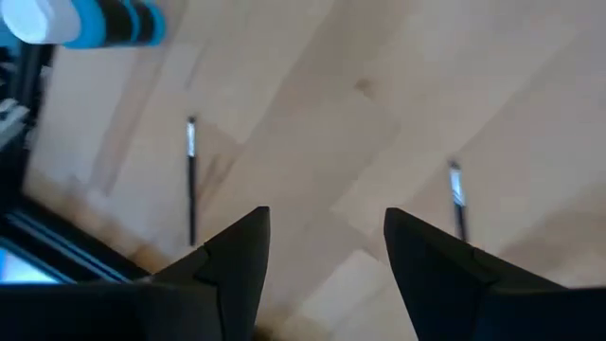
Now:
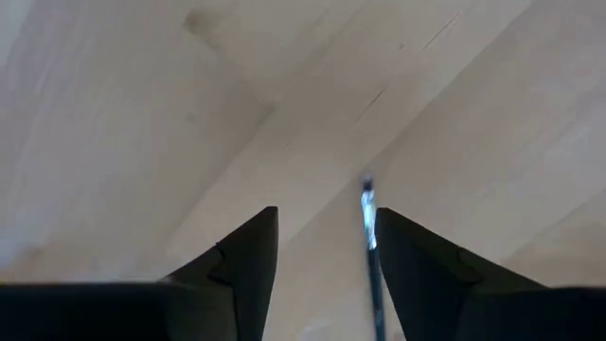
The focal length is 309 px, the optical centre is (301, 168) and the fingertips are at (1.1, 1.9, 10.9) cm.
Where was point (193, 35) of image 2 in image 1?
[363, 94]
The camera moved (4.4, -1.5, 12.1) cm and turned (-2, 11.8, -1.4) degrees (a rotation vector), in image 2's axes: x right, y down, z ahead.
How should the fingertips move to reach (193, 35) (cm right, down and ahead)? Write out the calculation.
In image 1: (363, 94)
Lens distortion: small
With the camera's turn undone = (363, 94) rotated by (2, -11.8, 1.4) degrees = (301, 85)
Shift in x = 301 - 193 = 108 px
Pixels from centre = 301 - 301 = 0 px
Depth = (focal length · move right - pixels from centre · move ahead) / shift = (309 · 4.4 - 0 · 12.1) / 108 = (1359.6 - 0) / 108 = 1359.6 / 108 = 12.6 cm
Right of the camera = (x - centre x) · depth / focal length = (193 - 301) · 12.6 / 309 = -4.4 cm
Down from the camera = (y - centre y) · depth / focal length = (35 - 168) · 12.6 / 309 = -5.4 cm
From the fingertips = (right, down, depth) - fingertips = (-4.4, -5.4, 12.6) - (1.1, 1.9, 10.9) = (-5.5, -7.3, 1.7) cm
Between the fingers? no
